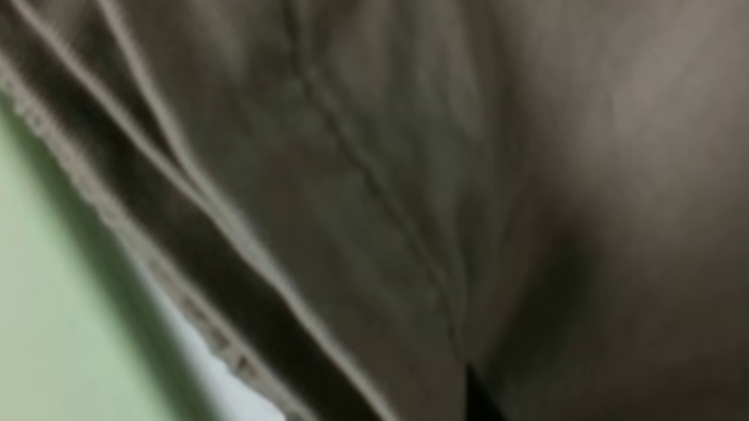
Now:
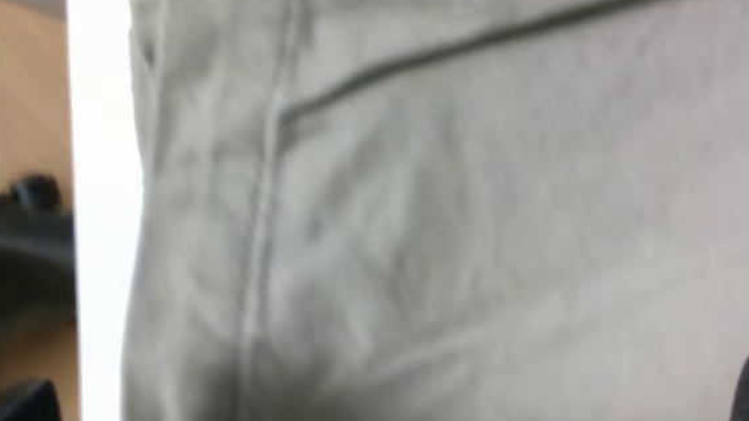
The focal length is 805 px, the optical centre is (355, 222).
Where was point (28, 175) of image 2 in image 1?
out of view
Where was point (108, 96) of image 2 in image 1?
out of view
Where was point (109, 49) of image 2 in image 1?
out of view
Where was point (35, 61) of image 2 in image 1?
out of view
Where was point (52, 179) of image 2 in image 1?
out of view
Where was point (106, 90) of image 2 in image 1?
out of view
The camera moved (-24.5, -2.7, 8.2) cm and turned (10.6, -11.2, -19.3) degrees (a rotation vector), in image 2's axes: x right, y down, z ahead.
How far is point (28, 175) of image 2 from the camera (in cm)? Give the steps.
Match in image 1: out of view, so can't triangulate
Depth ≈ 105.5 cm
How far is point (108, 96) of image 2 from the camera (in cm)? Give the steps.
Match in image 1: out of view, so can't triangulate
Depth ≈ 22.8 cm
